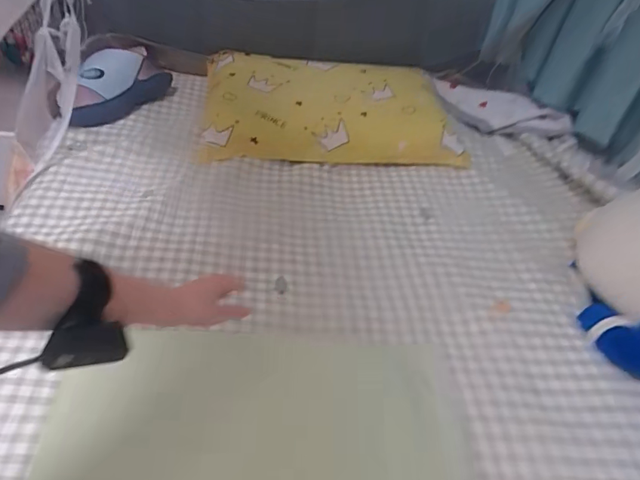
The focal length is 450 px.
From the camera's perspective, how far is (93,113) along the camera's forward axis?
3.296 feet

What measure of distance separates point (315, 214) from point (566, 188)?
1.889ft

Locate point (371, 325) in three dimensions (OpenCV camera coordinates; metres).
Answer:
(0.087, 0.148, 0.799)

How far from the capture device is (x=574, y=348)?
0.78 m

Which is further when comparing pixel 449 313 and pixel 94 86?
pixel 94 86

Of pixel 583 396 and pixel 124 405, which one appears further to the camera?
pixel 583 396

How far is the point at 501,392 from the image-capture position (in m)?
0.71

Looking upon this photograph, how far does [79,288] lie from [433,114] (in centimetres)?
99.6

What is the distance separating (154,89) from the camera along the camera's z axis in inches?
44.16

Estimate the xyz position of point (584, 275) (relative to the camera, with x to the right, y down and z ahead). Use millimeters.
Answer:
(497, 67, 896)

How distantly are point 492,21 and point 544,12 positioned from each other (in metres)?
0.23

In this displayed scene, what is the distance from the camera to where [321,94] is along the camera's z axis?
1.15 metres

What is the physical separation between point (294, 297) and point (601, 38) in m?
0.92

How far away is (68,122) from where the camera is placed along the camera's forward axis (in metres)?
0.94

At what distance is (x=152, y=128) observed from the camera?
1.07 m

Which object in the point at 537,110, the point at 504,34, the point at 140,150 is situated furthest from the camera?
the point at 504,34

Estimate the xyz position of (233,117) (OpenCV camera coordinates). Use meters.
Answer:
(-0.205, -0.289, 1.062)

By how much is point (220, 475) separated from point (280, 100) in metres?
0.84

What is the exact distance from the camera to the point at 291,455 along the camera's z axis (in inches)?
22.42

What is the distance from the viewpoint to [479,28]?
1516 millimetres

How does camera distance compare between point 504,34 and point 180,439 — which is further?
point 504,34

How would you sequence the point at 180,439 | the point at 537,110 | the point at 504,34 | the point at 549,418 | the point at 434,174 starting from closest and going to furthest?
the point at 180,439 → the point at 549,418 → the point at 434,174 → the point at 537,110 → the point at 504,34

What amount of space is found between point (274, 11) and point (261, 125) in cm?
31.7
